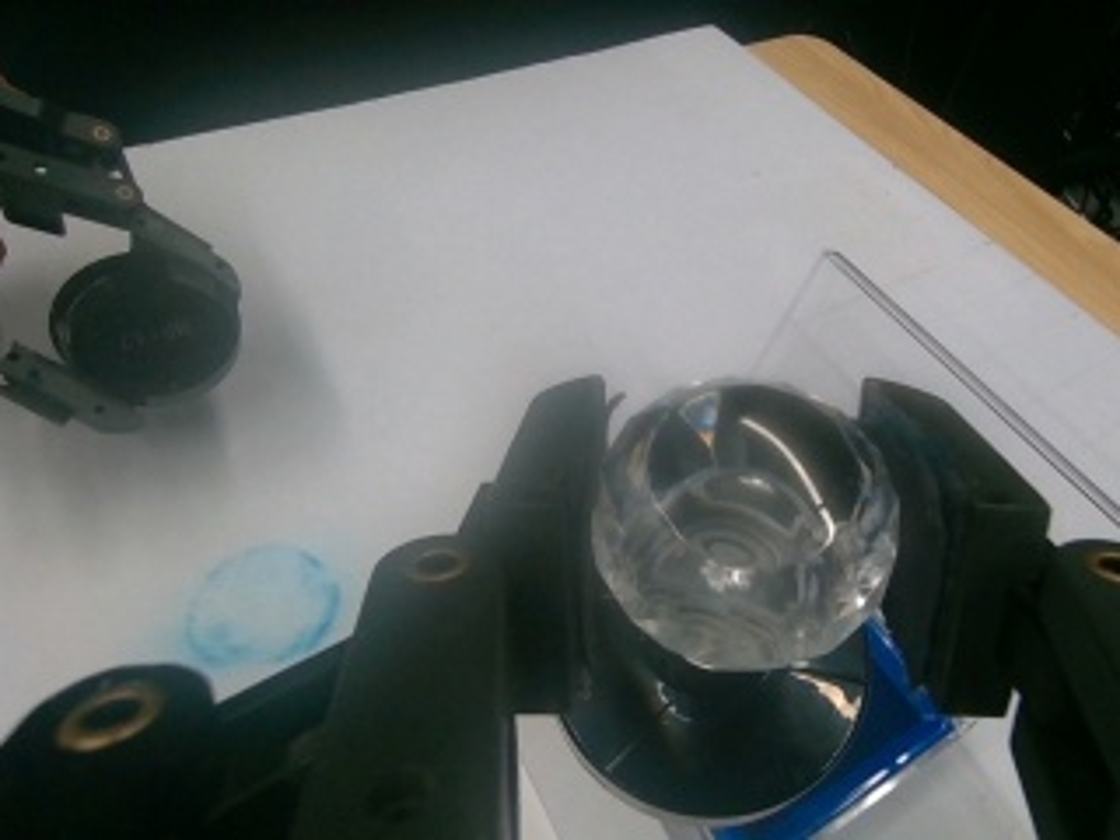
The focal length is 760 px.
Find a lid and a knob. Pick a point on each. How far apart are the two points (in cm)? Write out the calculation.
Lid: pixel (838, 330), depth ≈ 25.5 cm
Knob: pixel (743, 523), depth ≈ 8.7 cm
Gap across the image ≈ 6.3 cm
Depth gap = 25.5 − 8.7 = 16.8 cm
Distance = √(gap across the image² + depth gap²) = √(6.3² + 16.8²) = 17.9 cm
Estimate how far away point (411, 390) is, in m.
0.320
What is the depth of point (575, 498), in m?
0.081
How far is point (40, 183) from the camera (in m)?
0.251
